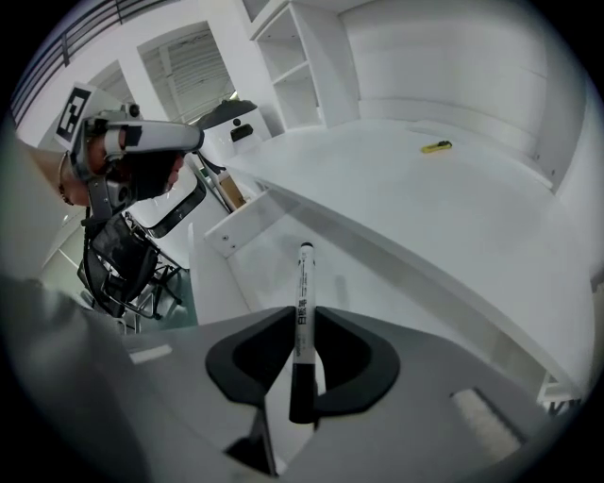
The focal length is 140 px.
Operator: Give the depth of the drawer at (246, 218) relative to the camera.
Robot: Around 308mm
Operator: How much extra distance from the camera does the surface at (379, 118) have compared with the surface at (381, 191)?
Robot: Around 308mm
Operator: how far behind the surface at (388, 289), depth-wise, is the surface at (347, 144)?
Robot: Around 82mm
Operator: Distance of the surface at (280, 133) from camera < 600mm?
Robot: No
Operator: Now find how far the drawer at (246, 218) is from the surface at (379, 118).
Robot: Around 650mm
Operator: Distance between the surface at (375, 141) and the surface at (388, 289) please
Robot: Around 295mm
Operator: What is the distance between the camera and the surface at (375, 141)?
Robot: Around 255mm
